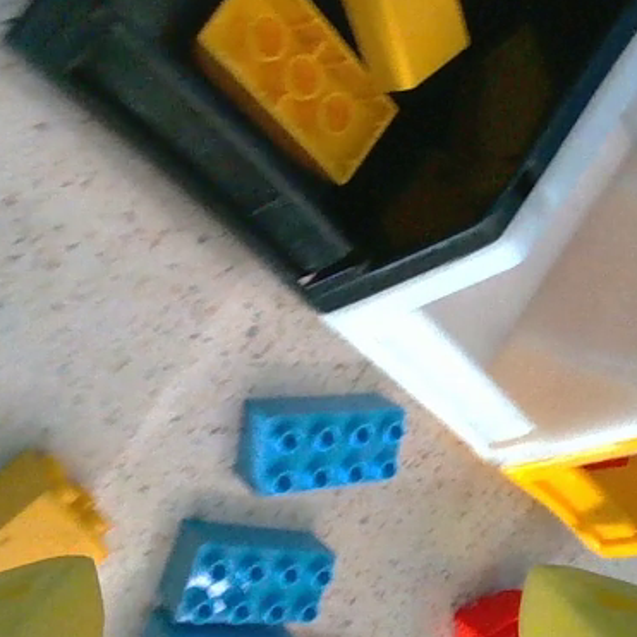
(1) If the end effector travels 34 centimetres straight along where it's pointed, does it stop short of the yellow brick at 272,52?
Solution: No
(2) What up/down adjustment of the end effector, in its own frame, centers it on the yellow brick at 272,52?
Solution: Up 6.2 centimetres
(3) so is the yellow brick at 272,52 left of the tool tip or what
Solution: Yes
